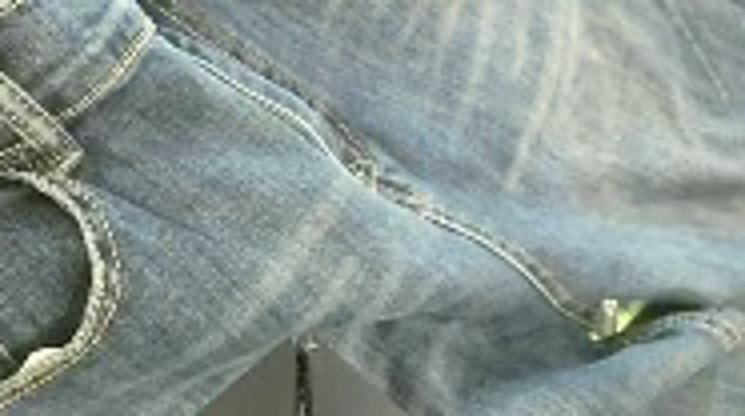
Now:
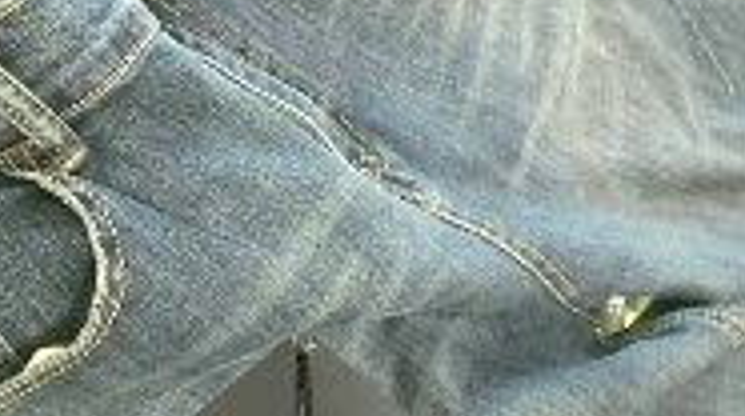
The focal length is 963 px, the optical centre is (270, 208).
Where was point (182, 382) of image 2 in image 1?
[177, 384]
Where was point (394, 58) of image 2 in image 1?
[389, 62]
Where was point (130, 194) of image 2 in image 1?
[126, 197]
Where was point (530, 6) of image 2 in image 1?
[524, 10]
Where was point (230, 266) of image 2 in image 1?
[225, 269]
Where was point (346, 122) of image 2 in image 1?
[342, 126]
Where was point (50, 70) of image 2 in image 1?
[45, 72]
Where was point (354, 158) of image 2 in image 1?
[349, 162]
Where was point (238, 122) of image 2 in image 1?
[234, 125]
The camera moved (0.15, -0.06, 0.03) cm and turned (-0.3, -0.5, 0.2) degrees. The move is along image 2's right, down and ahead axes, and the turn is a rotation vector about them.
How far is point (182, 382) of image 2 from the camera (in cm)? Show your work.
Match in image 1: (177, 384)
Lens distortion: small
With the camera's turn undone = (177, 384) rotated by (0.3, 0.5, -0.2) degrees = (186, 379)
Disparity in x = 186 − 182 = 4 px, too small to triangulate
Estimated depth ≈ 33.9 cm
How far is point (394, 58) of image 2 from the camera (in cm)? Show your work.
Match in image 1: (389, 62)
Lens distortion: small
With the camera's turn undone = (389, 62) rotated by (0.3, 0.5, -0.2) degrees = (397, 56)
Disparity in x = 397 − 394 = 3 px, too small to triangulate
Estimated depth ≈ 45.0 cm
